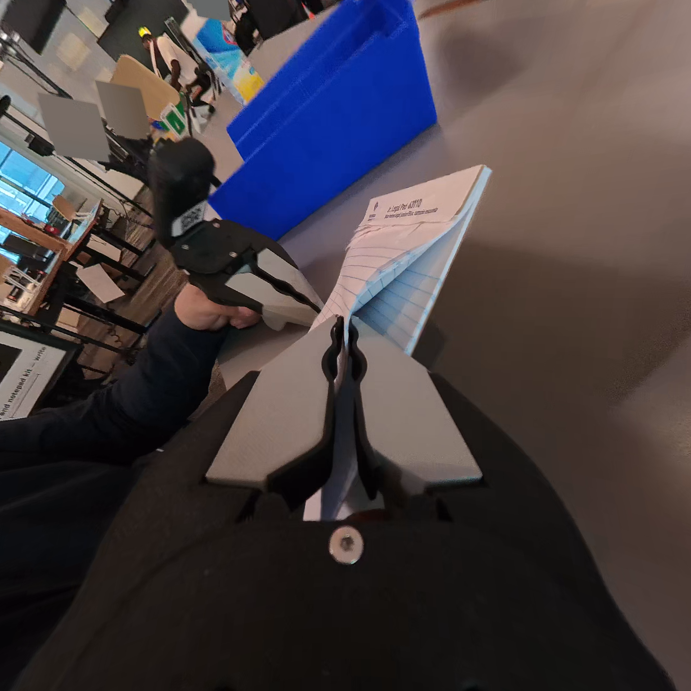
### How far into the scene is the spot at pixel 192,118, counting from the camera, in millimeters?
1229 millimeters

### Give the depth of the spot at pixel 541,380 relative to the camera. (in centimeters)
16.8 centimeters

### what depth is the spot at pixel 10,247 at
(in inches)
149.1 inches

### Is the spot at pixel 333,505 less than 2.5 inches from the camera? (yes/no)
No

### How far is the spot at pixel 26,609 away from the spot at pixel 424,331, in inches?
15.4 inches

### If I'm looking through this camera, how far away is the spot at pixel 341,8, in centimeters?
37.6 centimeters

